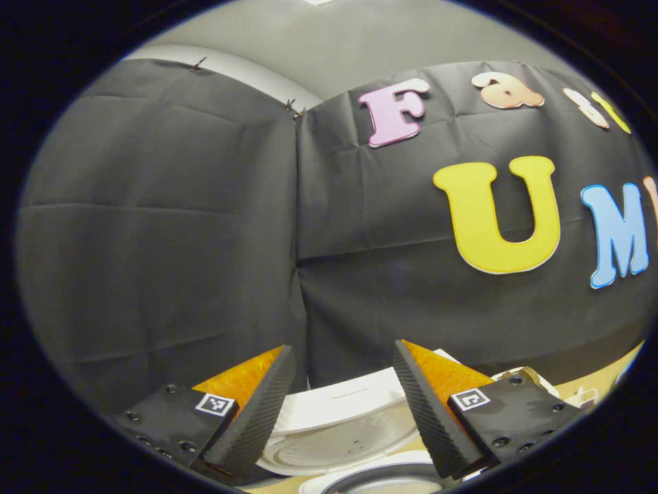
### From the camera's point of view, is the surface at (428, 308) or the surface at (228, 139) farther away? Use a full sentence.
Depth comparison of the surface at (228, 139) and the surface at (428, 308): the farther is the surface at (228, 139).

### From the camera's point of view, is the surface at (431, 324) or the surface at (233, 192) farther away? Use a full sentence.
Depth comparison of the surface at (233, 192) and the surface at (431, 324): the farther is the surface at (233, 192).

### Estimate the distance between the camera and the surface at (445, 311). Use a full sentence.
As far as I can tell, the surface at (445, 311) is 51.3 centimeters from the camera.

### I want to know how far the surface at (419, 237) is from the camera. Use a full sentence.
The z-distance from the camera to the surface at (419, 237) is 57.8 centimeters.

